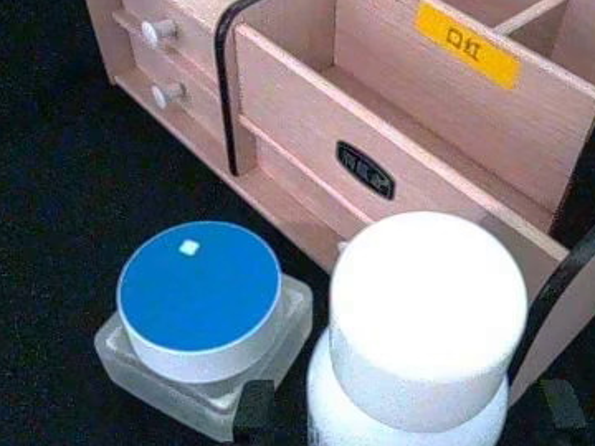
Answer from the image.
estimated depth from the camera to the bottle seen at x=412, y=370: 107 mm
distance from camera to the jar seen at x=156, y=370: 220 mm
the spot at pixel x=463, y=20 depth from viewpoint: 239 mm
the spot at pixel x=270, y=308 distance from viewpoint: 215 mm
